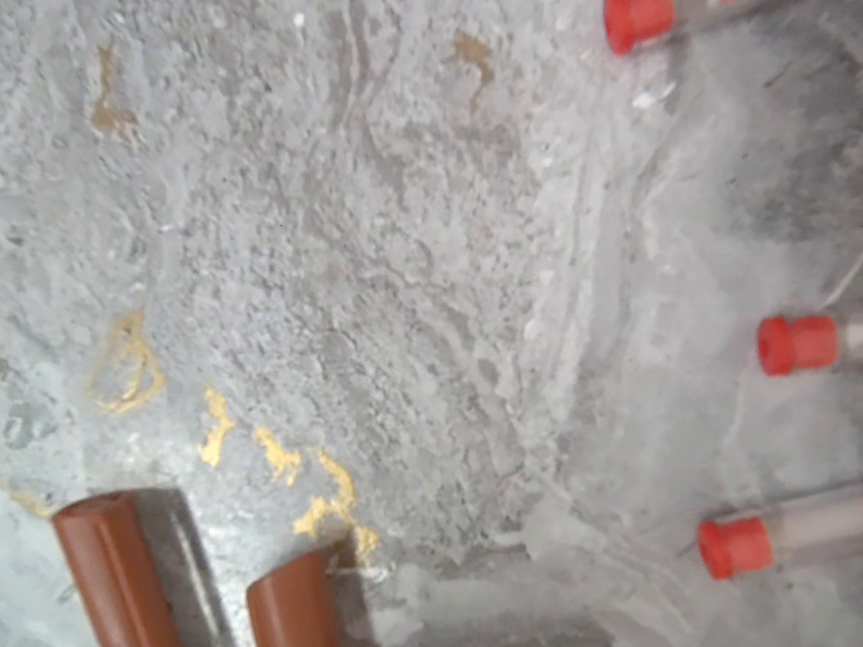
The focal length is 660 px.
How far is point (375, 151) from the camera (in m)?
0.107
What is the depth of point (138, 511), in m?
0.113
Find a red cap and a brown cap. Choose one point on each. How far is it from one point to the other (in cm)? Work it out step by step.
Red cap: pixel (640, 15), depth ≈ 9.7 cm
Brown cap: pixel (97, 528), depth ≈ 10.3 cm
Gap across the image ≈ 10.9 cm
Depth gap = 10.3 - 9.7 = 0.6 cm
Distance = √(gap across the image² + depth gap²) = √(10.9² + 0.6²) = 10.9 cm
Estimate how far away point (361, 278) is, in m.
0.108
